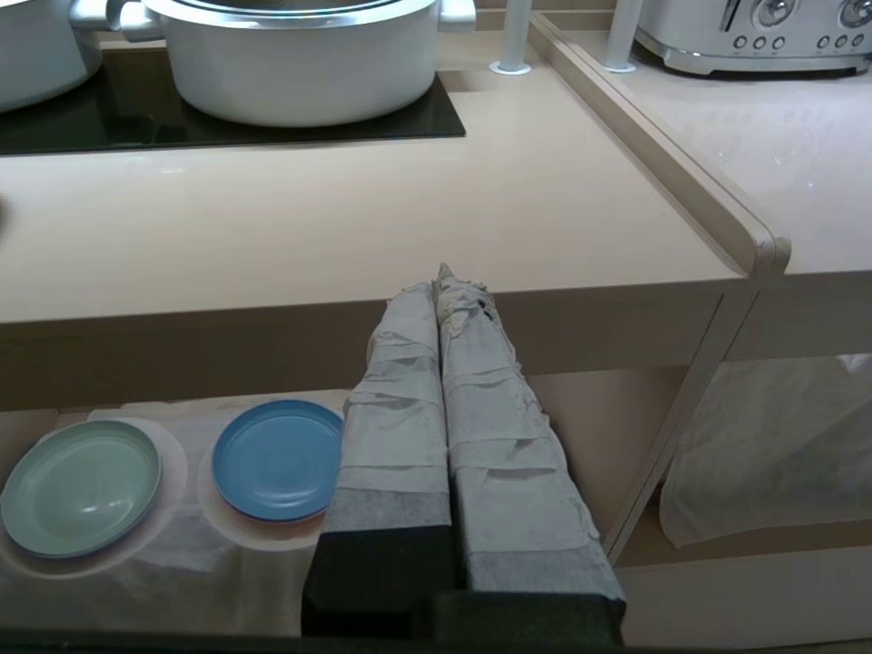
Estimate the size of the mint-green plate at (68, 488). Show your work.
Physical size ≈ 20.1 cm
Opposite edges: (4, 488), (157, 488)
Apparent size = 157 − 4 = 153 px
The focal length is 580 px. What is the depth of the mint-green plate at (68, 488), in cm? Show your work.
Distance = focal length × physical size ÷ apparent size = 580 × 20.1 ÷ 153 = 76.2 cm
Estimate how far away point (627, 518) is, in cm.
69.8
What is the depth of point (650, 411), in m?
0.602
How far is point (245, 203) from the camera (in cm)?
52.7
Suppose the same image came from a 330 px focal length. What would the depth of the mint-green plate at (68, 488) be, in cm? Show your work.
Distance = focal length × physical size ÷ apparent size = 330 × 20.1 ÷ 153 = 43.4 cm
